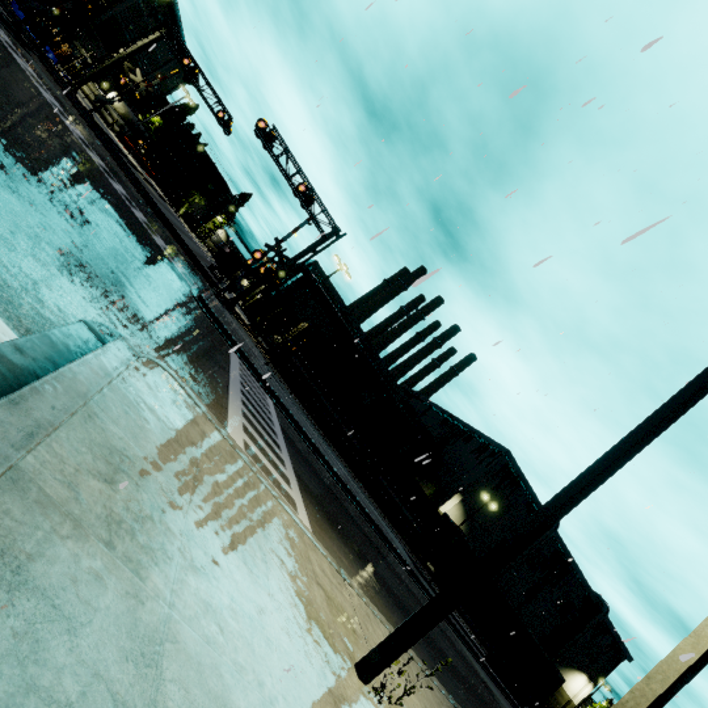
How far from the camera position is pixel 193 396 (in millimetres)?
6160

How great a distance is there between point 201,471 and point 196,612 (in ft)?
6.27

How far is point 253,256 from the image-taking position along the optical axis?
80.4ft

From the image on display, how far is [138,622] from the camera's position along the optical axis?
91.2 inches

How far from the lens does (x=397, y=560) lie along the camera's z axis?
71.4 ft

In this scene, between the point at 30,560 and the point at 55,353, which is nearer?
the point at 30,560

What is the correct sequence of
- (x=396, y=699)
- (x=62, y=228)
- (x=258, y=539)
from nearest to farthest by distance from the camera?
1. (x=258, y=539)
2. (x=396, y=699)
3. (x=62, y=228)

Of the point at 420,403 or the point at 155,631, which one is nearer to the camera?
the point at 155,631

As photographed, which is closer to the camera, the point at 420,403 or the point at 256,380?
the point at 256,380

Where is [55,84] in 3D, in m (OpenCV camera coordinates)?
(-16.48, -14.84, 22.59)

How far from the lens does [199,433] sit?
5.42 metres

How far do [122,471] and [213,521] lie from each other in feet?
3.95

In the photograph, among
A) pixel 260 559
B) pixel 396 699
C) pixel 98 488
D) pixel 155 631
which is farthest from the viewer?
pixel 396 699

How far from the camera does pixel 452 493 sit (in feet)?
164

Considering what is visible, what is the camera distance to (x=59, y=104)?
19122 mm

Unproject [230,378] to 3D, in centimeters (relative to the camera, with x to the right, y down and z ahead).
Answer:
(-362, 70, 1210)

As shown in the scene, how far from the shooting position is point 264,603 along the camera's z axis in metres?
3.89

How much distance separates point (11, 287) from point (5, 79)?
37.3 ft

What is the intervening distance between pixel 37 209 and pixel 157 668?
22.3 feet

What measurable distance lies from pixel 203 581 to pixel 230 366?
10.9 meters

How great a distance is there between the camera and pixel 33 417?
8.47 feet

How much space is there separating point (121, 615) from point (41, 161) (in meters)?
9.78

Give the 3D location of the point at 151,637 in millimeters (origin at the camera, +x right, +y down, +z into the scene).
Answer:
(-1128, 1572, 2330)
